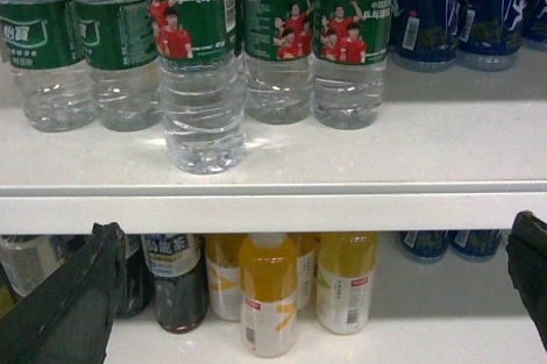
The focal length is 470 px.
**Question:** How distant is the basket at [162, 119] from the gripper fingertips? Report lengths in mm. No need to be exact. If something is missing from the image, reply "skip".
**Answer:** skip

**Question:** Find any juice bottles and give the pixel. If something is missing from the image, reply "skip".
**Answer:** [269, 293]

